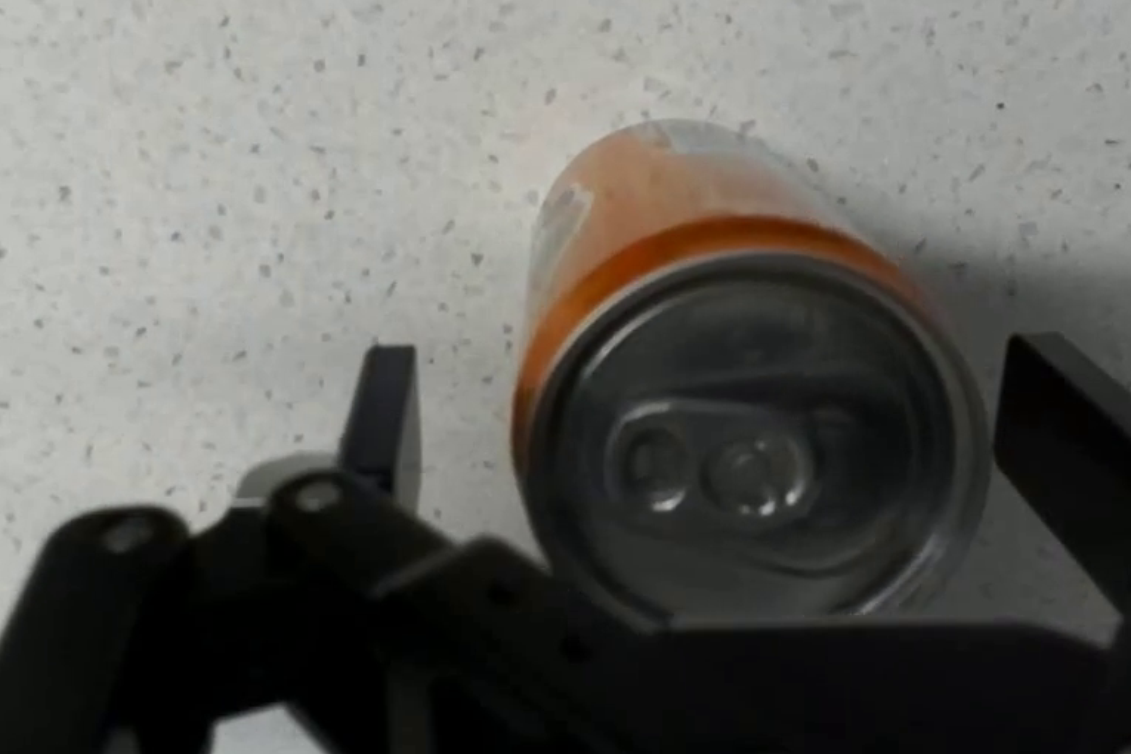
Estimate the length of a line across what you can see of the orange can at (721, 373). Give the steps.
Physical span ≈ 5.2 cm
Opposite edges: (519, 373), (969, 373)
Apparent span = 969 − 519 = 450 px
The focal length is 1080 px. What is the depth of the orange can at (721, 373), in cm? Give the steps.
Depth = focal length × physical span / apparent span = 1080 × 5.2 / 450 = 12.5 cm
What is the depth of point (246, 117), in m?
0.23
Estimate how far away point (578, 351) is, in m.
0.12
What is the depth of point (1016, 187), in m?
0.22
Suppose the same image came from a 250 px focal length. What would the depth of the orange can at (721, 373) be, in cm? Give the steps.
Depth = focal length × physical span / apparent span = 250 × 5.2 / 450 = 2.9 cm
